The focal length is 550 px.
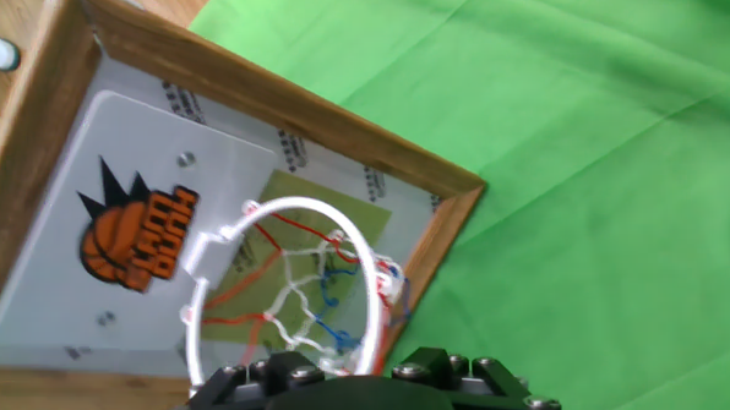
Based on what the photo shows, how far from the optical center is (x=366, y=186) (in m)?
0.429

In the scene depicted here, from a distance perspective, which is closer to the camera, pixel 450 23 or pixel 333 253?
pixel 333 253

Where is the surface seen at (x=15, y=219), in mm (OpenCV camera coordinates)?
(-187, 8, 299)

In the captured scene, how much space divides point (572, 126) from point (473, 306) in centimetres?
17.8

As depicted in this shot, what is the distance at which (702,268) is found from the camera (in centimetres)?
43.3

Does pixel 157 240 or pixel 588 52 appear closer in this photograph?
pixel 157 240

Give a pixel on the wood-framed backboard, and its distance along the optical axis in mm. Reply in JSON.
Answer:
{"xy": [107, 245], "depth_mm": 330}

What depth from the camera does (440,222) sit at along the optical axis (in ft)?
1.596

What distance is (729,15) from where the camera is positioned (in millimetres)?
428

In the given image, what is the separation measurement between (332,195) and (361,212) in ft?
0.114

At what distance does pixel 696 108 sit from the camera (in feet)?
1.432

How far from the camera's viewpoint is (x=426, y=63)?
517 mm

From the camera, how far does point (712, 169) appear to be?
43.2 cm

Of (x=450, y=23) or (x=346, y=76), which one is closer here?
(x=450, y=23)

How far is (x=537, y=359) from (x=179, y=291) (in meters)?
0.300

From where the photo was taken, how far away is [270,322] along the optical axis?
0.416 meters

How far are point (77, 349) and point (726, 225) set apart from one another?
1.552 feet

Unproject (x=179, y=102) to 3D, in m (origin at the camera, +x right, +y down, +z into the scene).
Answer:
(-0.107, -0.059, 0.321)
